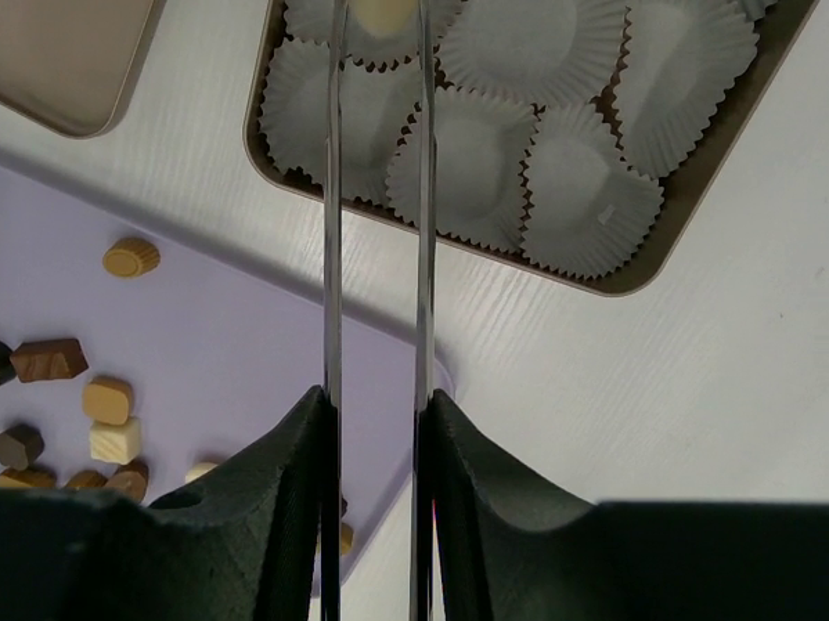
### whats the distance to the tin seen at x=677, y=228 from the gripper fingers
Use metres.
About 0.157 metres.

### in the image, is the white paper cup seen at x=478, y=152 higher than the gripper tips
Yes.

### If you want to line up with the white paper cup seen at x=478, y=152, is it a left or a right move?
Right.

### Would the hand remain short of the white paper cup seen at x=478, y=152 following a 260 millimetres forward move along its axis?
no

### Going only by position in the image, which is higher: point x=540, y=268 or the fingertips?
Point x=540, y=268.

